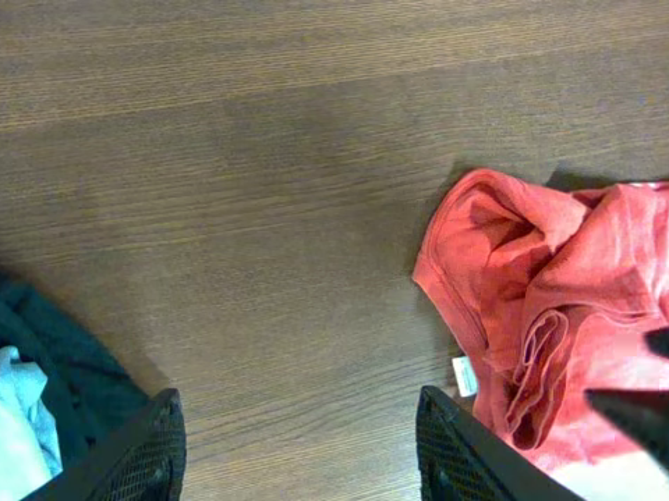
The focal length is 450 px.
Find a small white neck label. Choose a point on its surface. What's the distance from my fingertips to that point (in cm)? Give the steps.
Where the fingertips would meet: at (299, 411), depth ~ 9.5 cm
Small white neck label: at (467, 375), depth ~ 37.9 cm
Ahead = object depth - fingertip depth = 37.9 - 9.5 = 28.4 cm
Right of the fingertips ~ 13.8 cm
Down from the fingertips ~ 7.0 cm
Distance = sqrt(ahead**2 + right**2 + down**2) = sqrt(28.4**2 + 13.8**2 + 7.0**2) = 32.3 cm
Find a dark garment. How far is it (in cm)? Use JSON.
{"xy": [10, 327], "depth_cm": 27.3}
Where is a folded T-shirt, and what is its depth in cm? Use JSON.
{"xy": [581, 291], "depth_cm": 35.9}
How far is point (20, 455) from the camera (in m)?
0.252
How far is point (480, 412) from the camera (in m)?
0.375
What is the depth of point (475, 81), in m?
0.380
